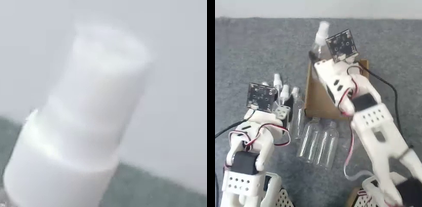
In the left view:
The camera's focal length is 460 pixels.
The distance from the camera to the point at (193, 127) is 43.8 cm.
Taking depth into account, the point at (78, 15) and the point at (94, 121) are 34.3 cm apart.
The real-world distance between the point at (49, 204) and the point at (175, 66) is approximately 33.1 cm.
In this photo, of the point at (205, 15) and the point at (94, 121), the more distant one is the point at (205, 15).
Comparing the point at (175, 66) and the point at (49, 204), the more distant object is the point at (175, 66).
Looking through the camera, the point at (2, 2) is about 44.3 cm away.
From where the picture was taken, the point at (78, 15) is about 42.4 cm away.
